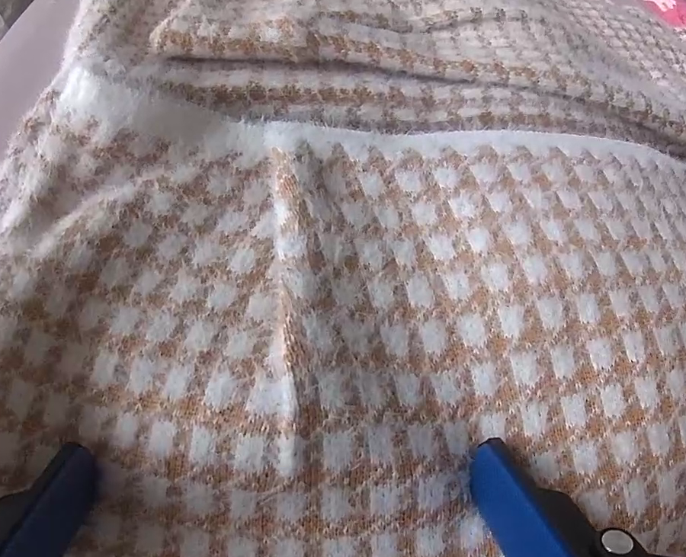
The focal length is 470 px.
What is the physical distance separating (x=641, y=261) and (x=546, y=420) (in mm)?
64

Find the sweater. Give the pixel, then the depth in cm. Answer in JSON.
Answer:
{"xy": [341, 289], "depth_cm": 12.2}

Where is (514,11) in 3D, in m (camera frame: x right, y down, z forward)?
(0.092, -0.139, 0.203)

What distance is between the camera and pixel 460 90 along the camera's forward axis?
0.588 feet

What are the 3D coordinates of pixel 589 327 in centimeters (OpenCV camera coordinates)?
(6.6, 1.1, 11.2)

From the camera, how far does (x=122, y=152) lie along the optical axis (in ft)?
0.445

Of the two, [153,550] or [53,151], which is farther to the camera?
[53,151]

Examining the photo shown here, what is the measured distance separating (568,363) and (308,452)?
0.221ft

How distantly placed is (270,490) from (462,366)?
0.179 ft

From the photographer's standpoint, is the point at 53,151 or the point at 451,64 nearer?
the point at 53,151

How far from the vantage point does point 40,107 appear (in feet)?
0.457

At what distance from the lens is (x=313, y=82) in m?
0.172

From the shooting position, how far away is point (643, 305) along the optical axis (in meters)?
0.116

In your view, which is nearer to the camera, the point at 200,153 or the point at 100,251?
the point at 100,251

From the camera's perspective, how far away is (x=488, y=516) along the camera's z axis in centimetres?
9.1

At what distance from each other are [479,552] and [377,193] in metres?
0.102

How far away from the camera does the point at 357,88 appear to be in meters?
0.173

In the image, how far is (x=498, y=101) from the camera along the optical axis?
17.7cm
